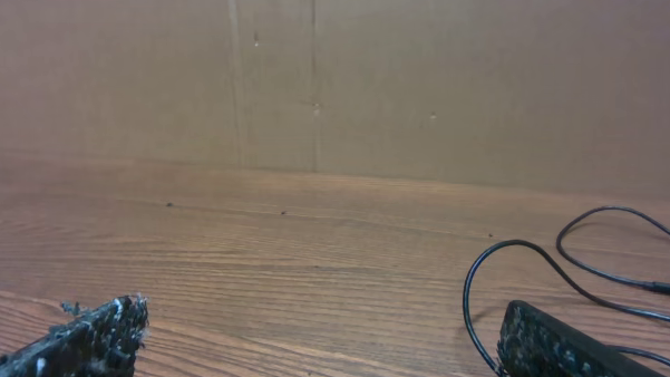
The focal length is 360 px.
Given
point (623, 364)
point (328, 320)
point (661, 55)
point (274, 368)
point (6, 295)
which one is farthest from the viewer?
point (661, 55)

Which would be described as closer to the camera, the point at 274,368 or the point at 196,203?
the point at 274,368

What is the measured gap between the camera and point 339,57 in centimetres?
57.4

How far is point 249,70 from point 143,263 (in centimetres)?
35.8

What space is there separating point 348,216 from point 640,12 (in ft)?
1.53

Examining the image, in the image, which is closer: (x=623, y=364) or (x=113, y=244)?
(x=623, y=364)

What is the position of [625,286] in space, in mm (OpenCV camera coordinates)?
(303, 101, 381)

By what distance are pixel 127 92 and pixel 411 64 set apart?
53.0 cm

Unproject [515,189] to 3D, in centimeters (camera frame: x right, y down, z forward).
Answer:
(29.2, 0.1, 58.9)

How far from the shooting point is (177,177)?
0.64 m

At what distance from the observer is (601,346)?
69 millimetres

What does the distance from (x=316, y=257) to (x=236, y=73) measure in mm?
370

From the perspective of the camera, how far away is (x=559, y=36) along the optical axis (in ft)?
1.65

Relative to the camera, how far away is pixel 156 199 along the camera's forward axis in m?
0.57

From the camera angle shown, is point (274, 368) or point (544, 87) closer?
point (274, 368)

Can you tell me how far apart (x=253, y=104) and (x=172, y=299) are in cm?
37.7

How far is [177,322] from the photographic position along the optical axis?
338 millimetres

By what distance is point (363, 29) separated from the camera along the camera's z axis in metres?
0.55

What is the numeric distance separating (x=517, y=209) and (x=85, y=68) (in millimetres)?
804

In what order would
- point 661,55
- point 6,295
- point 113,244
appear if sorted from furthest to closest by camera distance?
point 661,55 → point 113,244 → point 6,295

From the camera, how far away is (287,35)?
1.894ft

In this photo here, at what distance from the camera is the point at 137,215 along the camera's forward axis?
0.52 m

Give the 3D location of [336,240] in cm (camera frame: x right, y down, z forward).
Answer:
(0.1, 6.5, 46.0)
